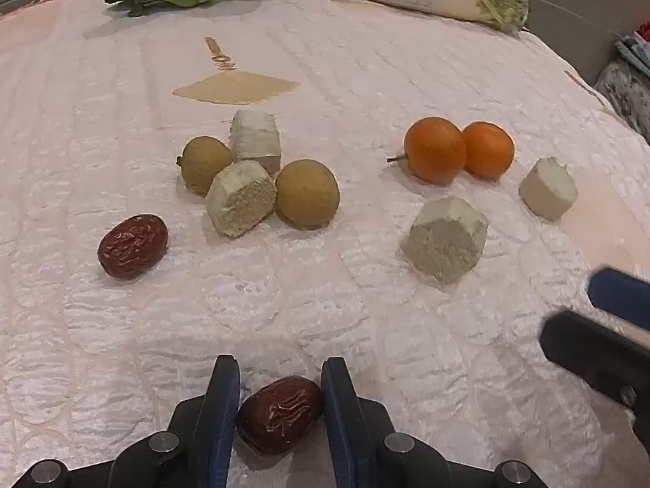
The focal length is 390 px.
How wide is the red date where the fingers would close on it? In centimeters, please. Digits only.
2.7
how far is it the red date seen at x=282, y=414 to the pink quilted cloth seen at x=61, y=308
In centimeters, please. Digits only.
9.4
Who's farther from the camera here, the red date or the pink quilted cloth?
pink quilted cloth
